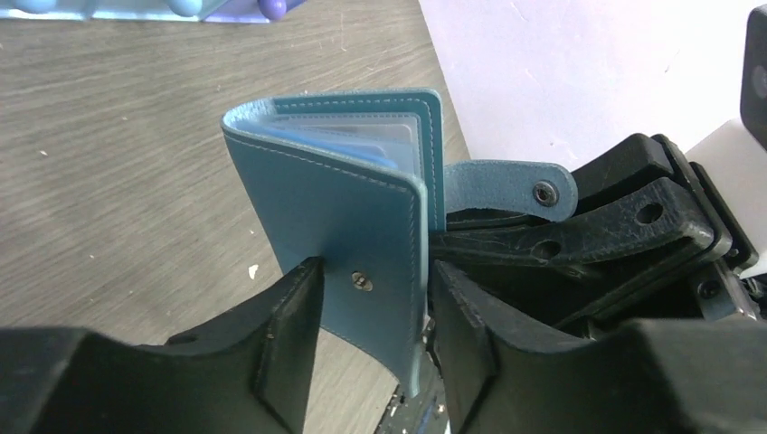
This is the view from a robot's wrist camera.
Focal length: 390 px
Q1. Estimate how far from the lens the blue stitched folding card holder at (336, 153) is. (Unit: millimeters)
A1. 110 mm.

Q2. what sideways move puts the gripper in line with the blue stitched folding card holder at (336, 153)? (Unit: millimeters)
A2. Left by 10 mm.

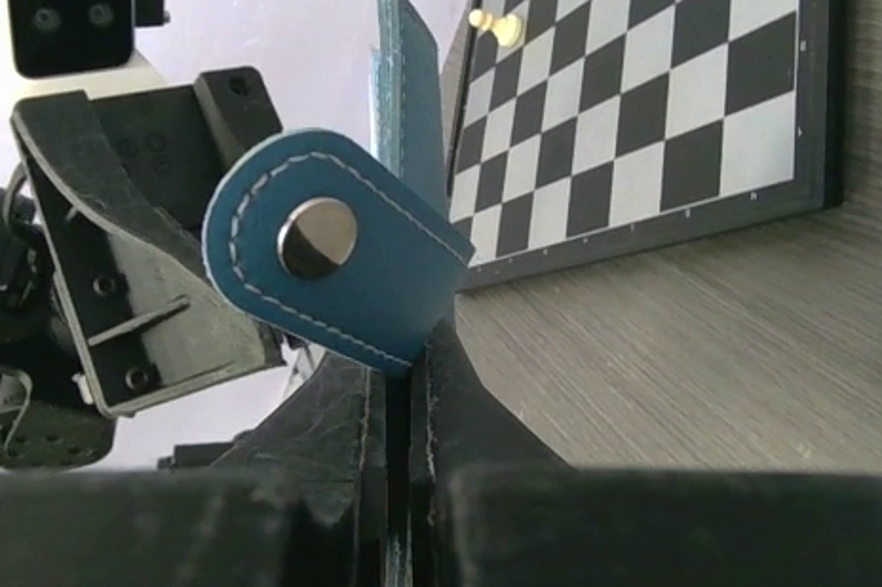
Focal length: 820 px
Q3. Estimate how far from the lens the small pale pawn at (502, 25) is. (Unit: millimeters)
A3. 535 mm.

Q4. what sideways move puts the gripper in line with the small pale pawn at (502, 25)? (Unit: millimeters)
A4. Right by 55 mm.

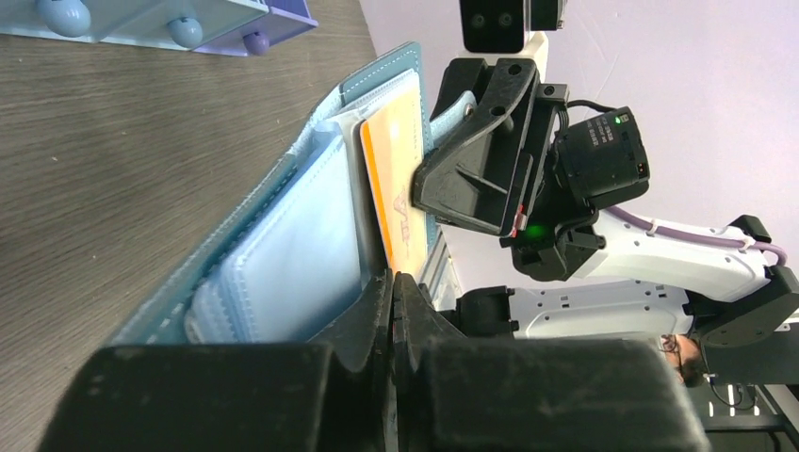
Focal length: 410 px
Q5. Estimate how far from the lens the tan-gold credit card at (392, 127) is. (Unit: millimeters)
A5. 145 mm.

